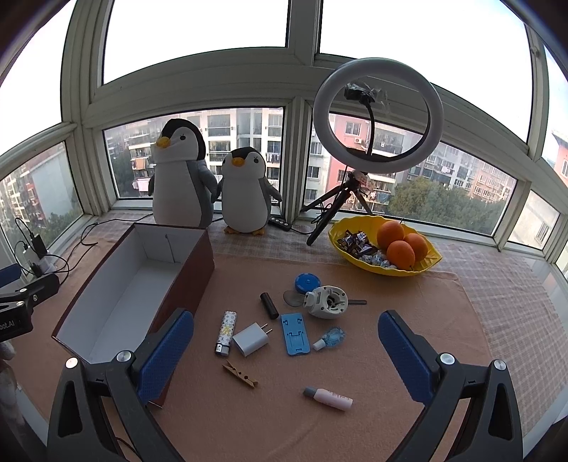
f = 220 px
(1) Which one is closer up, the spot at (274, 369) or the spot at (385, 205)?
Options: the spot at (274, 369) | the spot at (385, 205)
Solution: the spot at (274, 369)
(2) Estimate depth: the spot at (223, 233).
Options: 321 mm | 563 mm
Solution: 563 mm
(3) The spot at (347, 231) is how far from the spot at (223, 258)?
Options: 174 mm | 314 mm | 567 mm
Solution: 314 mm
